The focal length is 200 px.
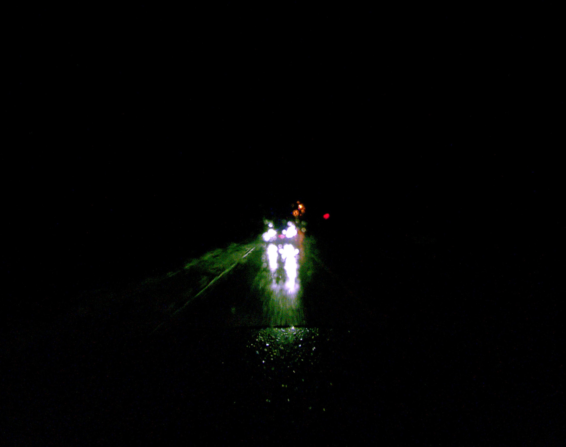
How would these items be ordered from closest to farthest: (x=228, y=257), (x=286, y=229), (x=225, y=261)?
1. (x=225, y=261)
2. (x=228, y=257)
3. (x=286, y=229)

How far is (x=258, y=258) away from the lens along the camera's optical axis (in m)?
9.69

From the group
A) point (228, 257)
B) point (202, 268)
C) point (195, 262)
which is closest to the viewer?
point (202, 268)

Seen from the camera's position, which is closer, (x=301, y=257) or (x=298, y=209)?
(x=301, y=257)

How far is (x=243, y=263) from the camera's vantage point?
27.6 ft

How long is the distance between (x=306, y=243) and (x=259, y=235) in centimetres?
1032

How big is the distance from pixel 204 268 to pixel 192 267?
498 millimetres

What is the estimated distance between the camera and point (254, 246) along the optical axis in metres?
13.8

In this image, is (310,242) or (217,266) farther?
(310,242)

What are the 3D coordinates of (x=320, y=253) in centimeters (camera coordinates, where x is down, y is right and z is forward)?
(152, 194, 1077)

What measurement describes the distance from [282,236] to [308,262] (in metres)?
8.42

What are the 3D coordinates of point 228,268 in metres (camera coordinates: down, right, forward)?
(1.54, -2.01, 7.16)

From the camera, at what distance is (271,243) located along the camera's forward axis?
16.3 metres

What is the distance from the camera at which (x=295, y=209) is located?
72.8 m

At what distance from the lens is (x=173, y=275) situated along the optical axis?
589 centimetres

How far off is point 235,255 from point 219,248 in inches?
96.8

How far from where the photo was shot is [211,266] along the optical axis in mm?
7371

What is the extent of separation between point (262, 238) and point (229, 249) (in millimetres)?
8767

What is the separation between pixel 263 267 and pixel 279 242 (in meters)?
9.48

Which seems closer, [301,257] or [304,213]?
[301,257]

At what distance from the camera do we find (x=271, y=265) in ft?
26.4

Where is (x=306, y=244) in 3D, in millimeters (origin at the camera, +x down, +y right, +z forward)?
(1435, 1666, 15188)

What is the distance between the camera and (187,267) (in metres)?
6.93
